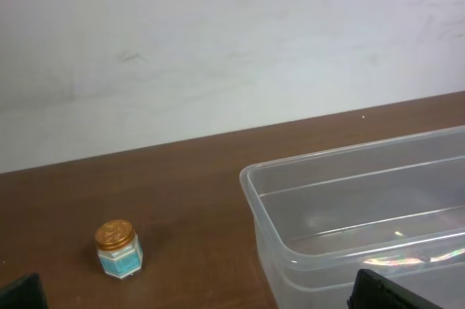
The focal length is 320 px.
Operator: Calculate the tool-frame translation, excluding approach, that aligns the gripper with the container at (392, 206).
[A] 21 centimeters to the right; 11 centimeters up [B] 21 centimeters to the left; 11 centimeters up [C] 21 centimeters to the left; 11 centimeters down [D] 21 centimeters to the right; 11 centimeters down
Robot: D
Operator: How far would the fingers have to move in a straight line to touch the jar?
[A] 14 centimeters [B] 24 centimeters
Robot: B
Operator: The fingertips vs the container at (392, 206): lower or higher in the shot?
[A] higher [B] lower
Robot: B
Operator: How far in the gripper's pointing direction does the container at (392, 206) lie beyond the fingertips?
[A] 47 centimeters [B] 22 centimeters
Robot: B
